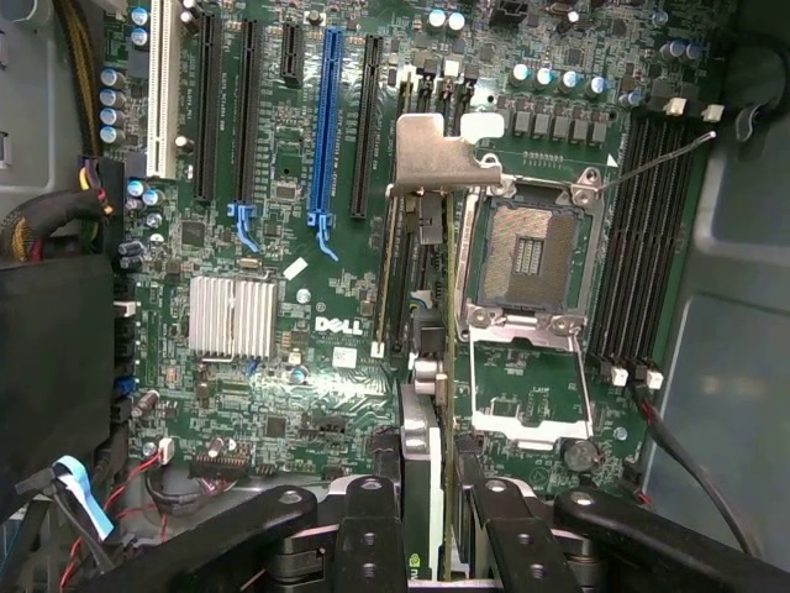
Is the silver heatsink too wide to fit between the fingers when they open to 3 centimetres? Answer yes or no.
Yes.
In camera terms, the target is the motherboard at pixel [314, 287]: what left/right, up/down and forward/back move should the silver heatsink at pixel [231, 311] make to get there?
4 centimetres to the right, 1 centimetre up, 1 centimetre forward.
